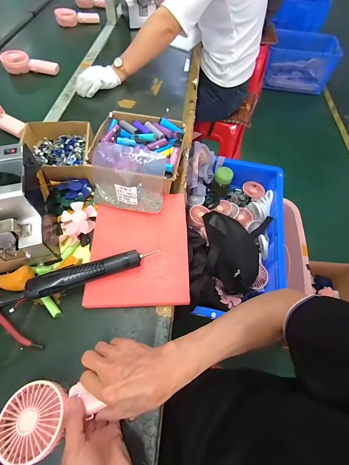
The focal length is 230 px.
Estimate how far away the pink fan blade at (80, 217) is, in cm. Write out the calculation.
Edges: (60, 217), (96, 217)
Real size ≈ 7.9 cm
Size in pixels = 96 − 60 = 36 px
Distance = focal length × real size / size in pixels = 230 × 7.9 / 36 = 50.5 cm
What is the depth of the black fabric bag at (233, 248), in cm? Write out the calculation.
Edges: (231, 217), (231, 295)
Real size ≈ 24.3 cm
Size in pixels = 295 − 217 = 78 px
Distance = focal length × real size / size in pixels = 230 × 24.3 / 78 = 71.7 cm
